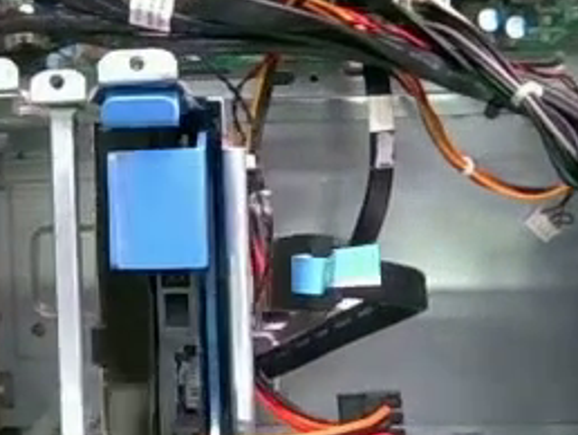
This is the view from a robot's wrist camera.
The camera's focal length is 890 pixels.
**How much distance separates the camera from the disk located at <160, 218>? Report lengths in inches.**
7.6 in

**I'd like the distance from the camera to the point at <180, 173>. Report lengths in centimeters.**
19.2 cm

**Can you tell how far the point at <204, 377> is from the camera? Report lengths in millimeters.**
204 mm

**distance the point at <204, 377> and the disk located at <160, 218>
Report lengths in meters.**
0.039 m

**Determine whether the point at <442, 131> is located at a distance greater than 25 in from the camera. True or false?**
false

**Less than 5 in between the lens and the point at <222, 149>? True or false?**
false

